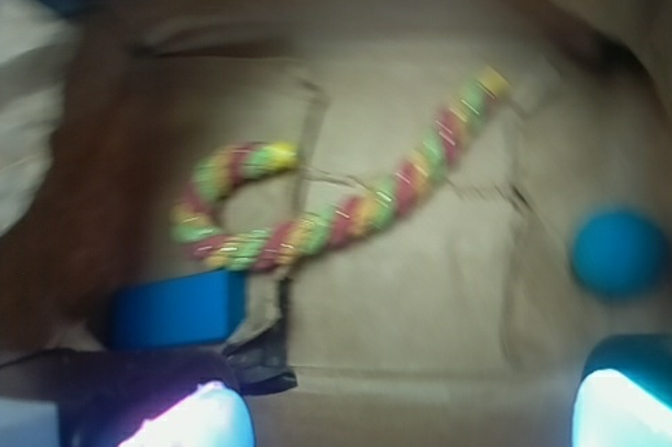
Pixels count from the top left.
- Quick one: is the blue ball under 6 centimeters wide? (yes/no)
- yes
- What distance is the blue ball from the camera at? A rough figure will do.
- 19 centimeters
